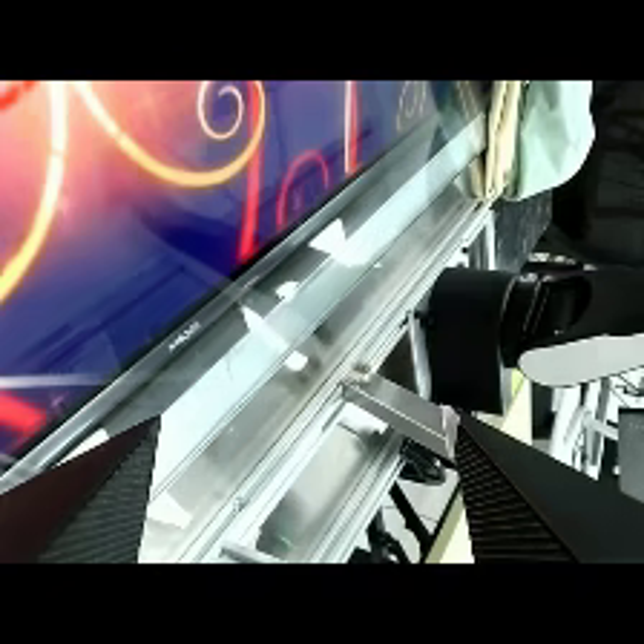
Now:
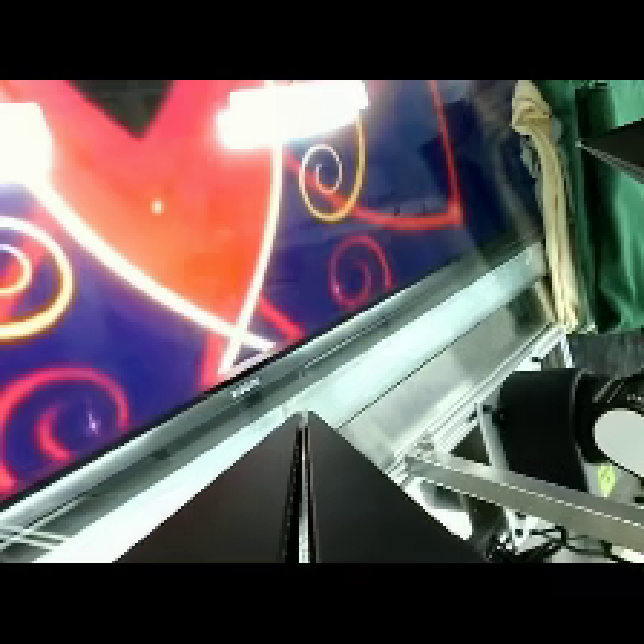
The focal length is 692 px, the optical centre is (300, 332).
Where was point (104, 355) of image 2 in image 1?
[31, 343]
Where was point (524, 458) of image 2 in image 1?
[445, 359]
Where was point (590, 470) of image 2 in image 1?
[507, 373]
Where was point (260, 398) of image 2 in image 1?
[201, 346]
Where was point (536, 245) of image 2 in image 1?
[480, 116]
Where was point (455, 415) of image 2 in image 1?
[388, 324]
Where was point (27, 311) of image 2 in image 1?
out of view
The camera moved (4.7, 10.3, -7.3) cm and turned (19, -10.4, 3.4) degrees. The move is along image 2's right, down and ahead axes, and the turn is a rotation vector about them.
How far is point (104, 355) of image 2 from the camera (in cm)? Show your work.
Match in image 1: (31, 343)
Lens distortion: small
With the camera's turn undone = (31, 343) rotated by (-19, 10.4, -3.4) degrees = (164, 589)
Shift in y = 589 − 355 = 234 px
Pixels from centre = 589 − 332 = 257 px
Depth = (focal length × move down − pixels from centre × move ahead) ÷ shift = (692 × 10.3 − 257 × (-7.3)) ÷ 234 = (7127.6 − (-1876.1)) ÷ 234 = 9003.7 ÷ 234 = 38.5 cm
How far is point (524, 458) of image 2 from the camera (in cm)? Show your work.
Match in image 1: (445, 359)
Lens distortion: small
With the camera's turn undone = (445, 359) rotated by (-19, 10.4, -3.4) degrees = (609, 596)
Shift in y = 596 − 458 = 138 px
Pixels from centre = 596 − 332 = 264 px
Depth = (focal length × move down − pixels from centre × move ahead) ÷ shift = (692 × 10.3 − 264 × (-7.3)) ÷ 138 = (7127.6 − (-1927.2)) ÷ 138 = 9054.8 ÷ 138 = 65.6 cm
